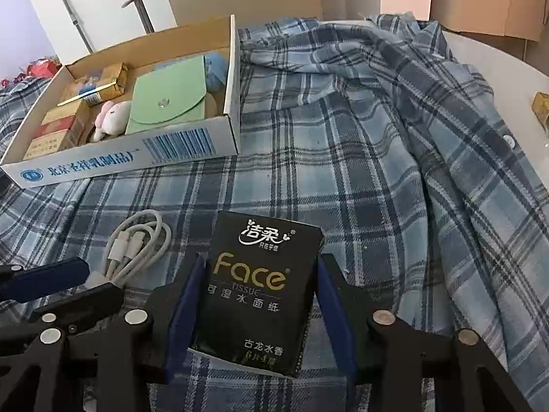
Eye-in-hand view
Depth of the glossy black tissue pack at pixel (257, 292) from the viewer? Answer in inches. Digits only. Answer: 4.2
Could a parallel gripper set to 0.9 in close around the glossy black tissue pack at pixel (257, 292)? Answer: no
